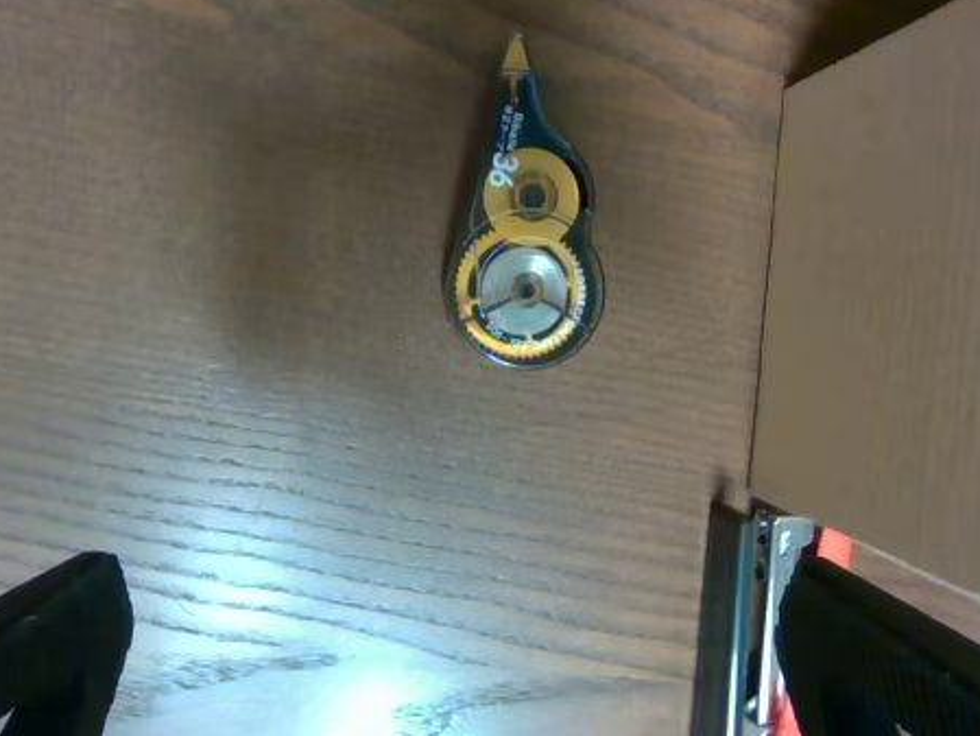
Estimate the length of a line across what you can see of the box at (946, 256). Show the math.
Physical size ≈ 13.4 cm
Edge pixels: (946, 7), (946, 582)
Apparent size = 582 − 7 = 575 px
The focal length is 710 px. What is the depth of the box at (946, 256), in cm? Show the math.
Depth = focal length × physical size / apparent size = 710 × 13.4 / 575 = 16.5 cm
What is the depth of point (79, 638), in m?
0.09
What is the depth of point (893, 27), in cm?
23.4
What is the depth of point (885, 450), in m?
0.17
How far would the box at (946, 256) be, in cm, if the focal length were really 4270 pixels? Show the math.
Depth = focal length × physical size / apparent size = 4270 × 13.4 / 575 = 99.5 cm
